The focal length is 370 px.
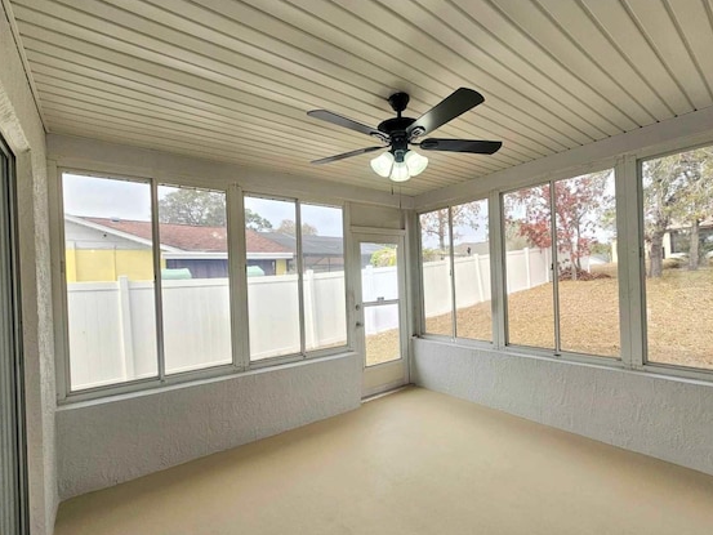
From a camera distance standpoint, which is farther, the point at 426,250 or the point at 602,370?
the point at 426,250

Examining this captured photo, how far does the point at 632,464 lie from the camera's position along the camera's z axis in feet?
8.64

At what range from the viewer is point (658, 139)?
109 inches

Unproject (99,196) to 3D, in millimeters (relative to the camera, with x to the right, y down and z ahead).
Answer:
(-1973, -542, 2892)

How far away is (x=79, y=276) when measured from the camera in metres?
2.78

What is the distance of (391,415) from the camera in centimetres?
381

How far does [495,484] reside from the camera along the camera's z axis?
8.14 feet

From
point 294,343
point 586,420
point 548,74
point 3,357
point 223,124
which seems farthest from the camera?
point 294,343

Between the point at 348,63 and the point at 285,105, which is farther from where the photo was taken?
the point at 285,105

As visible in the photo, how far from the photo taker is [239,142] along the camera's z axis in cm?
295

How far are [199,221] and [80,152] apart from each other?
3.06ft

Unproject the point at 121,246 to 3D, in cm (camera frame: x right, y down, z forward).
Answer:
(-184, -16, 294)

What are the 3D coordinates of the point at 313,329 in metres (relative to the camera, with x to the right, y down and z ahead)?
(-0.46, 0.68, 4.00)

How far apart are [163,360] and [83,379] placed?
1.75 ft

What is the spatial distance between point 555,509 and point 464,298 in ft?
8.00

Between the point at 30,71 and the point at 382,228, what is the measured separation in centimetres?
344

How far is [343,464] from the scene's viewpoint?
9.32 feet

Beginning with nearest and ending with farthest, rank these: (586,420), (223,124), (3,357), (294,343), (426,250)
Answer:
(3,357) < (223,124) < (586,420) < (294,343) < (426,250)

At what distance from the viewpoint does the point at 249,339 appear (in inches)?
139

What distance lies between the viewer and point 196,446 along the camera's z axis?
3041 millimetres

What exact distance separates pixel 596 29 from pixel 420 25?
0.82 meters

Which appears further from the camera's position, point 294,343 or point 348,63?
point 294,343

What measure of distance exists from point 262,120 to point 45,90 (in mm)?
1161
